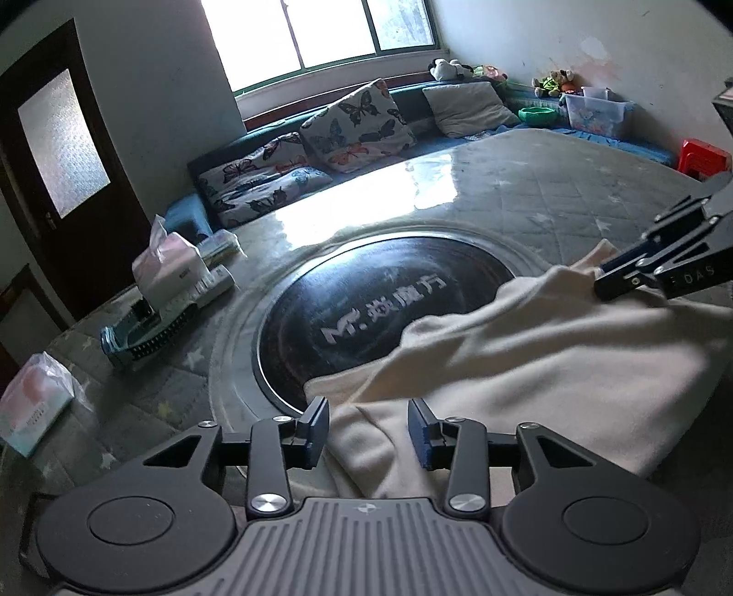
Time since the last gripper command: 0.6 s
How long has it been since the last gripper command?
It has been 0.6 s since the last gripper command.
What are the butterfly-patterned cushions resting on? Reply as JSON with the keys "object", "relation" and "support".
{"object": "butterfly-patterned cushions", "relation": "on", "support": "sofa"}
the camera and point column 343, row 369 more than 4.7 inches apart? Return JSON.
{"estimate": true}
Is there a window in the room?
Yes, there is a window in the room.
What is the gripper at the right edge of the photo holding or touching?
A beige cloth
